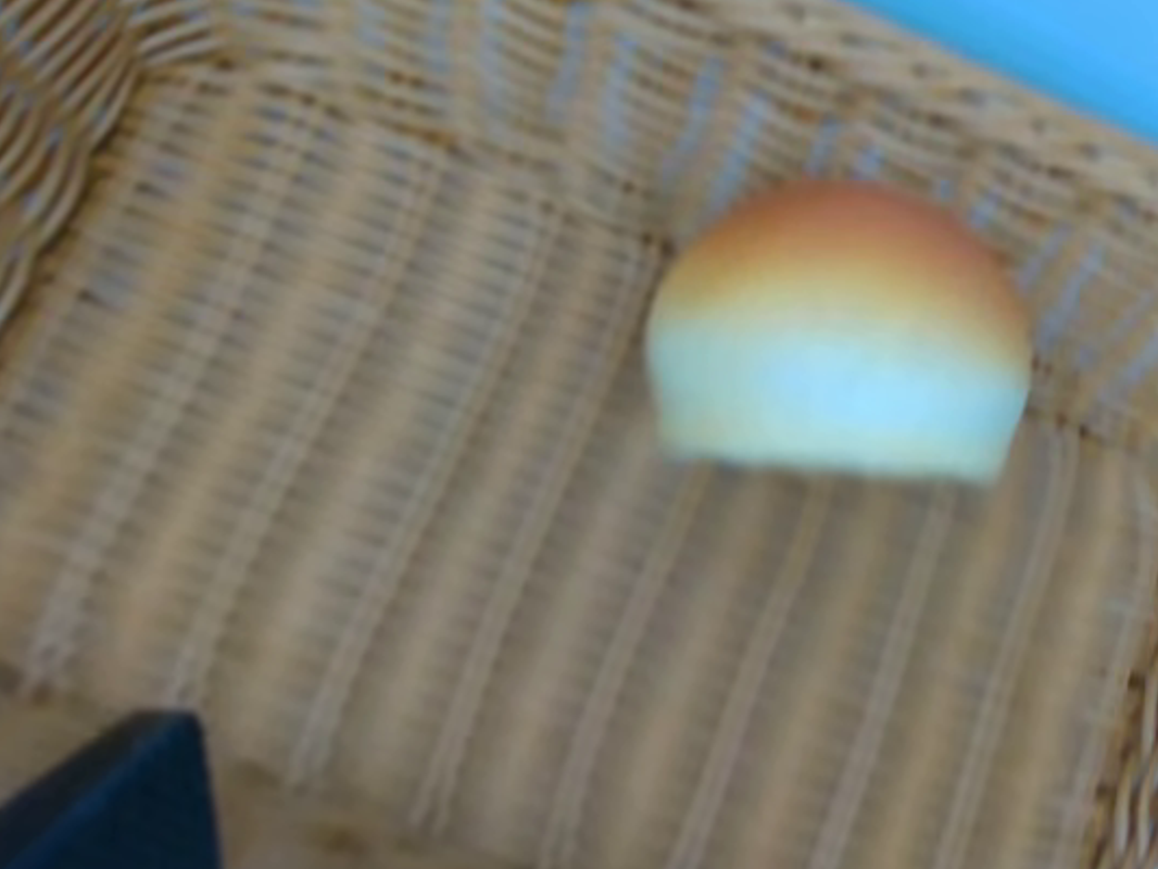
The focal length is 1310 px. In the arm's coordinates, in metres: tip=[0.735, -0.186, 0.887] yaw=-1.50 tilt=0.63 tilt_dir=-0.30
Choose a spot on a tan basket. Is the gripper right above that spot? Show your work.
Tan basket: at (337, 183)
Going straight down, the gripper lands at: (498, 723)
Error right in the picture ~ -0.035 m
Error up in the picture ~ 0.111 m
Picture right, in the arm's axes = (cos(yaw), sin(yaw)) = (cos(-1.50), sin(-1.50)) = (0.071, -0.997)
Picture up, in the arm's axes = (-sin(yaw), cos(yaw)) = (0.997, 0.071)
Move = error right * picture right + error up * picture up = -0.035 * (0.071, -0.997) + 0.111 * (0.997, 0.071) = (0.108, 0.043) m
Goal = tip + move = (0.735, -0.186) + (0.108, 0.043) = (0.843, -0.143) m
Length of the move = sqrt(0.108**2 + 0.043**2) = 0.116 m
Lined up (within 0.02 m)? 0.116 >= 0.02, so no
